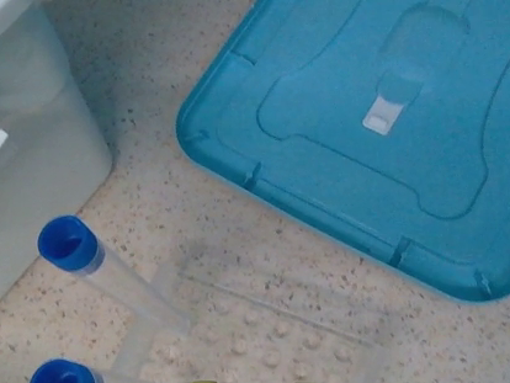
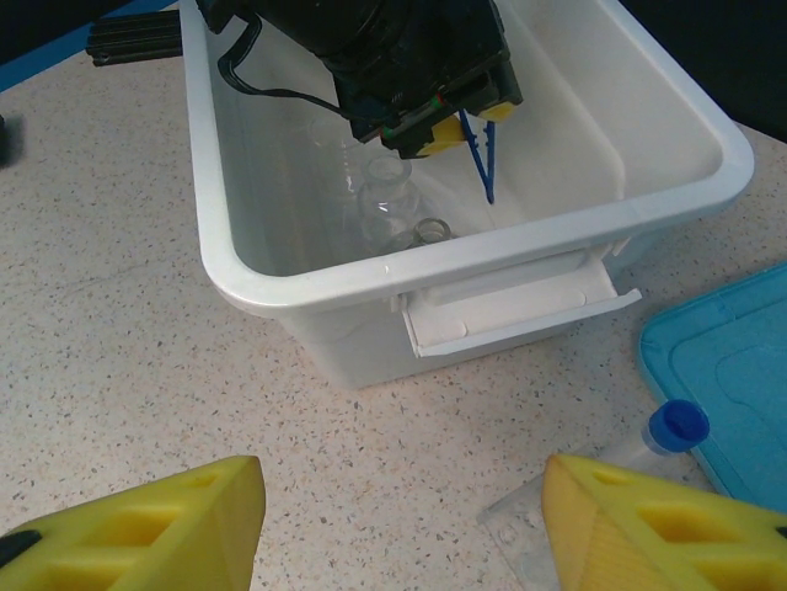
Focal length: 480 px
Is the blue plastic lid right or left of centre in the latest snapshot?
Right
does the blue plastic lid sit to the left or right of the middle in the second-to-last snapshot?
Left
